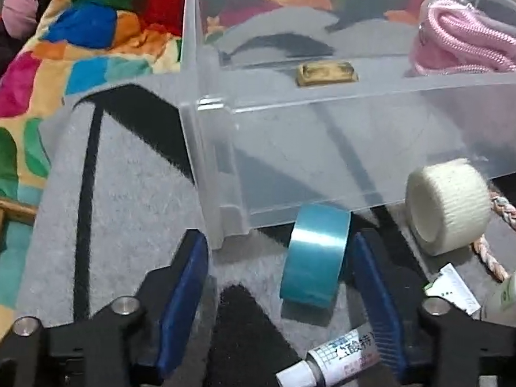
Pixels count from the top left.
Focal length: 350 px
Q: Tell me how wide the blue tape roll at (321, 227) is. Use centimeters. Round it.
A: About 2 cm
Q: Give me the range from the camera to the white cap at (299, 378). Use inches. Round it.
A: About 4 in
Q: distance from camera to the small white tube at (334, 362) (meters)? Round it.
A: About 0.10 m
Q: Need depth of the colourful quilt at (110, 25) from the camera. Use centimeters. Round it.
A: About 51 cm
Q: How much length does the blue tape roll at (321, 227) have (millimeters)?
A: About 36 mm
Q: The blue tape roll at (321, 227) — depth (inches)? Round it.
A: About 5 in
